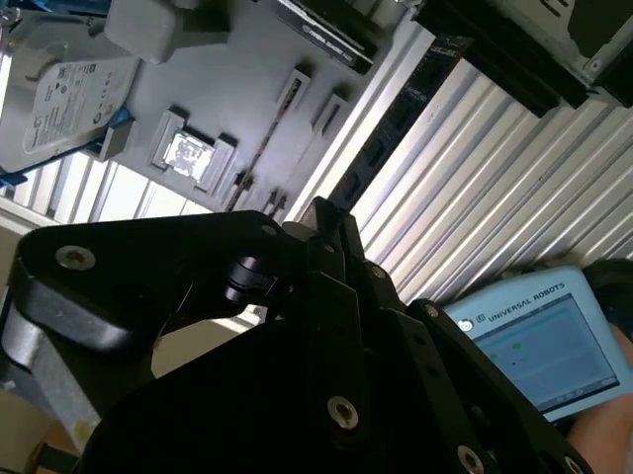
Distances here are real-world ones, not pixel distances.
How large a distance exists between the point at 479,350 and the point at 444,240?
0.305m

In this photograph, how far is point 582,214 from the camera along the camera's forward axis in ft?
1.254

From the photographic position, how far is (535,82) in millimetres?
191

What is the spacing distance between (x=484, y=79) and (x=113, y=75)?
0.292m

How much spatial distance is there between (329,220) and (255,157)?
0.226m

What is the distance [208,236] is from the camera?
0.314 ft

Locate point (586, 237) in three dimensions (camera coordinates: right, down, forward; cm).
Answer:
(27.4, 0.1, 39.3)

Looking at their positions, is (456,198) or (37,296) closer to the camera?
(37,296)

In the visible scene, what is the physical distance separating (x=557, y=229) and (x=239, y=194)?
0.314m

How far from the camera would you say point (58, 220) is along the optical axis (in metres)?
0.397

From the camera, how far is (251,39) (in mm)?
306

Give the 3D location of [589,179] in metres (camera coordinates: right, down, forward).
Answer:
(0.259, -0.054, 0.366)

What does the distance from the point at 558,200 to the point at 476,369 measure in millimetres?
347

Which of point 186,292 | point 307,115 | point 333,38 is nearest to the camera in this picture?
point 186,292

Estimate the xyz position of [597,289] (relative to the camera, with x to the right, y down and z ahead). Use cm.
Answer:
(29.6, 5.6, 40.6)

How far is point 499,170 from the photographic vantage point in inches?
14.22

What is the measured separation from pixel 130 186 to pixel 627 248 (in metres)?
0.506

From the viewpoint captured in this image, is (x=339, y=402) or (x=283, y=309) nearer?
(x=339, y=402)

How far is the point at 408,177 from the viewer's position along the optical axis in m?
0.367

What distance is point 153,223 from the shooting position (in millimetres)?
91

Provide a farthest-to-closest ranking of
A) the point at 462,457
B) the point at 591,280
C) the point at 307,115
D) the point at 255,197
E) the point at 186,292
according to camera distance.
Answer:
the point at 591,280 → the point at 255,197 → the point at 307,115 → the point at 186,292 → the point at 462,457

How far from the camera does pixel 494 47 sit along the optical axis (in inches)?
7.19

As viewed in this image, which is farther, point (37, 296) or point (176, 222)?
point (176, 222)
